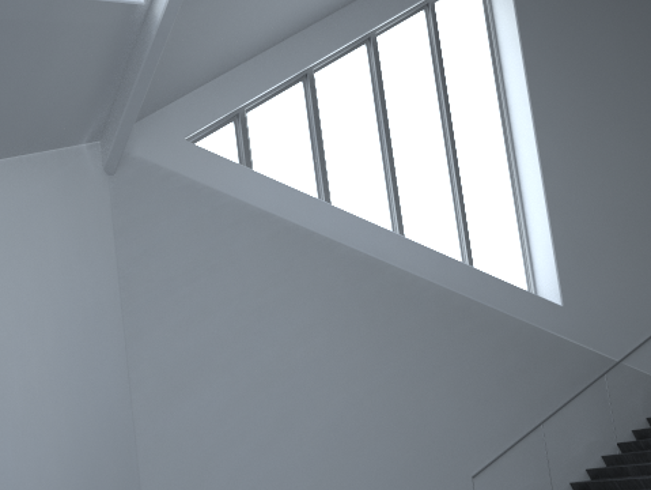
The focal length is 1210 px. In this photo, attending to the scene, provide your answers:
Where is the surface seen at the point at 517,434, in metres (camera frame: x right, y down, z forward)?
(2.81, 2.81, 18.07)

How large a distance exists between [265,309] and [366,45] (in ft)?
16.6

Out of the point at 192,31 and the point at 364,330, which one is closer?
the point at 192,31

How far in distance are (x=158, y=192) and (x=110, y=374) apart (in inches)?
105

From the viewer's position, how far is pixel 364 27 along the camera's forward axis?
18.2 meters

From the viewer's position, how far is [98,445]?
44.0 ft

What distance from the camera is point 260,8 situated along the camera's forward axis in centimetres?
1607

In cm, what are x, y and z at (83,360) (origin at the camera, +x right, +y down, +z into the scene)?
(-274, 130, 1343)

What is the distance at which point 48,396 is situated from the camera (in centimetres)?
1237

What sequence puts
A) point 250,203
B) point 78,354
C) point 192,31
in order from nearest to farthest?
point 78,354
point 192,31
point 250,203

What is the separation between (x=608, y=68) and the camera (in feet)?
69.3

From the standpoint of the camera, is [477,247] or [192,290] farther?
[477,247]

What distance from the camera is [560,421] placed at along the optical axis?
18.6m

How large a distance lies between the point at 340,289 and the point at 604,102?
6.65 m

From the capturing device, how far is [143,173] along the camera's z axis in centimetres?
1548

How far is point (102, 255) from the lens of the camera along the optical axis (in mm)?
14545

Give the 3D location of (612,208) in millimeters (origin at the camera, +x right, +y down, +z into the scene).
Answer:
(4652, -571, 20374)

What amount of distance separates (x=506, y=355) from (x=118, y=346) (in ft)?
21.1

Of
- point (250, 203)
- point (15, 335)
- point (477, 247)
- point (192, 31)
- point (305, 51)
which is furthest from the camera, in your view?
point (477, 247)

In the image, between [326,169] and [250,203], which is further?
[326,169]

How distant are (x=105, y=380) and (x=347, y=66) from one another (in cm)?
701

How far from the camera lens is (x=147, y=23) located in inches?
548

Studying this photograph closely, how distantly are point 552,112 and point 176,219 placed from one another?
737cm
